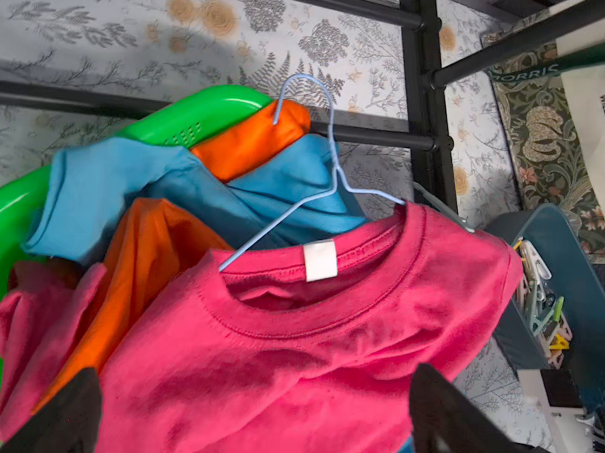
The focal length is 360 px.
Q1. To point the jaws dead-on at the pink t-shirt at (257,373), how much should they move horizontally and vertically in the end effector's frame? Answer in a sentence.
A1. It's 0.5 centimetres to the right and 12.6 centimetres down in the gripper's frame.

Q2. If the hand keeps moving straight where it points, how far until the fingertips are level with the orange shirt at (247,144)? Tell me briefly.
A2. Roughly 22.5 centimetres ahead of the tips.

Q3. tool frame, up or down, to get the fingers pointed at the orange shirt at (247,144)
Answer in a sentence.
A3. For pointing at the orange shirt at (247,144), the required vertical shift in the gripper's own frame is down.

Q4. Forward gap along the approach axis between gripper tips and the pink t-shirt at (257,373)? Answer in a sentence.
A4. I'd say 9.3 centimetres.

